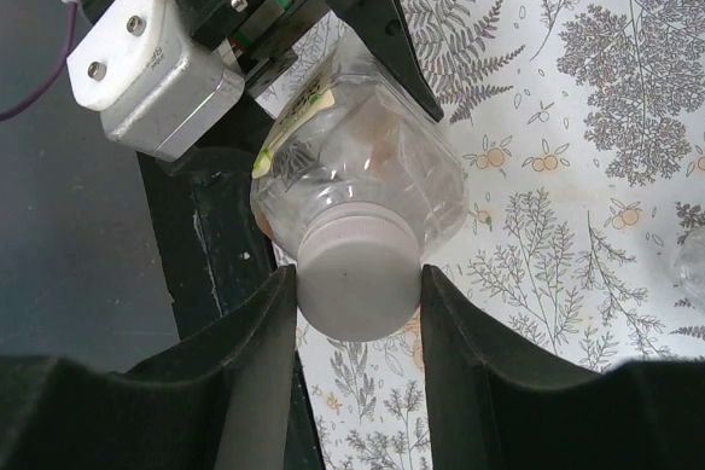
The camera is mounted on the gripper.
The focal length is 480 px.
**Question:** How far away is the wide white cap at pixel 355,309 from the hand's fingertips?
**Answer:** approximately 1 cm

